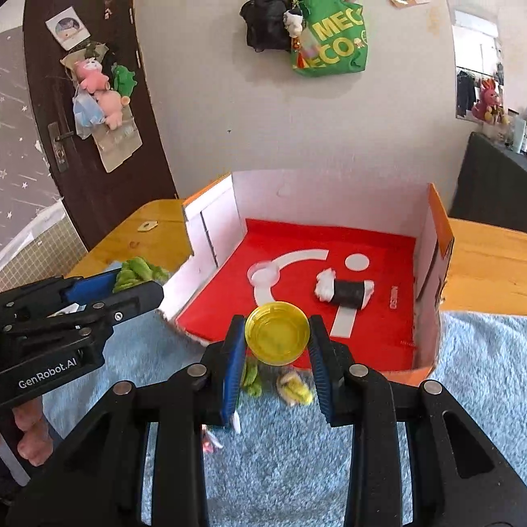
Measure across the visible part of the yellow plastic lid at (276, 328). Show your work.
True span ≈ 3.2 cm
Edge pixels: (270, 303), (285, 365)
Apparent span = √((285 − 270)² + (365 − 303)²) = 64 px
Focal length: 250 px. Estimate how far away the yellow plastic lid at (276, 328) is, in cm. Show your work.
Depth = focal length × true span ÷ apparent span = 250 × 3.2 ÷ 64 = 12.5 cm
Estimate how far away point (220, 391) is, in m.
0.072
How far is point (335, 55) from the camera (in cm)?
76.9
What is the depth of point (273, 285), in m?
0.309
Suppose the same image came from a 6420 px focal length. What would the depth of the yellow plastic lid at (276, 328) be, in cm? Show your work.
Depth = focal length × true span ÷ apparent span = 6420 × 3.2 ÷ 64 = 321.0 cm
